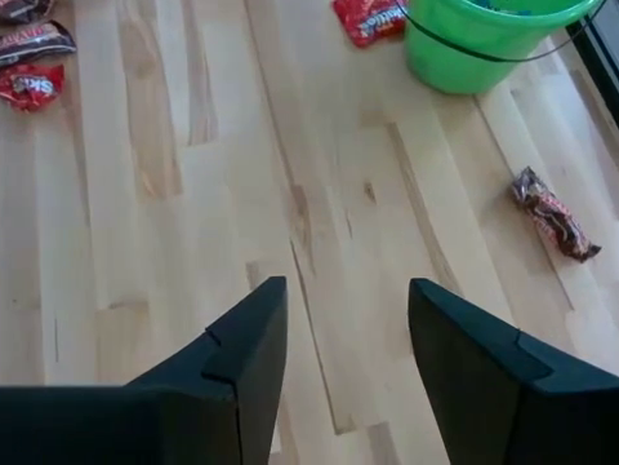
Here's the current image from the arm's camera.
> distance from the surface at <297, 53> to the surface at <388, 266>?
249mm
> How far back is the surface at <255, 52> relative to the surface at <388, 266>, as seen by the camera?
72mm
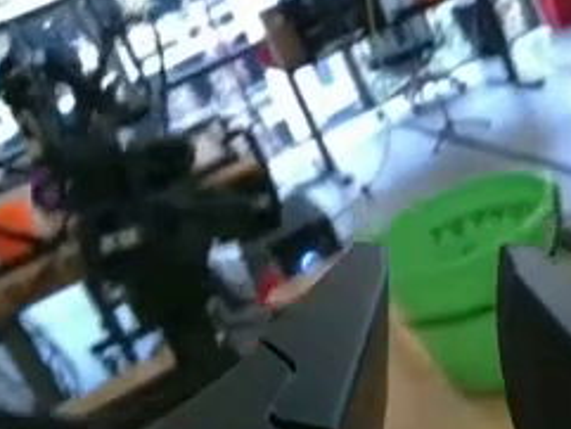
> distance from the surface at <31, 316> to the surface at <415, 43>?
3315mm
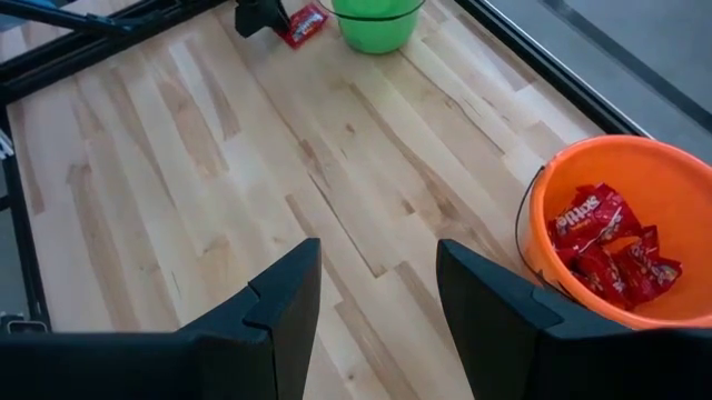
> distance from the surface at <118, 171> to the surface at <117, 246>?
116mm
